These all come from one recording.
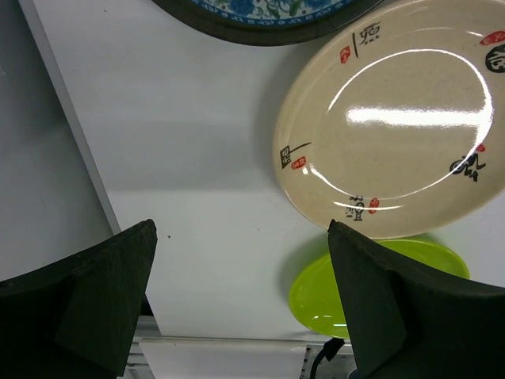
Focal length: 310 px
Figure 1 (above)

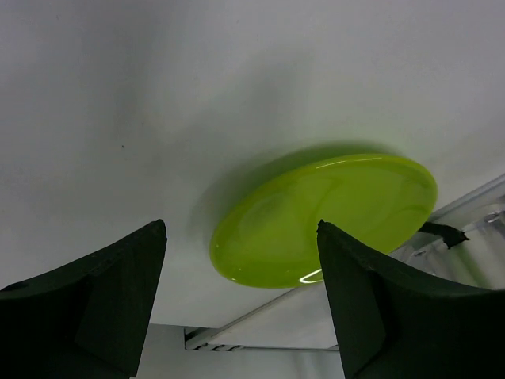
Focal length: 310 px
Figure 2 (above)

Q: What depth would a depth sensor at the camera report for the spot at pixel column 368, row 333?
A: 8.6 cm
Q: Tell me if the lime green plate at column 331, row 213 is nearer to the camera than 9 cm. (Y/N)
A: N
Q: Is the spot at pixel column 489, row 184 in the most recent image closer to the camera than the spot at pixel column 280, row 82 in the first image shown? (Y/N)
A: N
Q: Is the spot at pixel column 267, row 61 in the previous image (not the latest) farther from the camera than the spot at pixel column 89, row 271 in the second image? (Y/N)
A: Y
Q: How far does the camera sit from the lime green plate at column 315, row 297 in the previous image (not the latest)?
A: 28.8 cm
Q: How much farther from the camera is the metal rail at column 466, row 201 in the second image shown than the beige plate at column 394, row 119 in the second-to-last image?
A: 5.8 cm
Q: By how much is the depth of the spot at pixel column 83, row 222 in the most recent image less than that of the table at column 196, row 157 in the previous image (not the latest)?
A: 2.9 cm
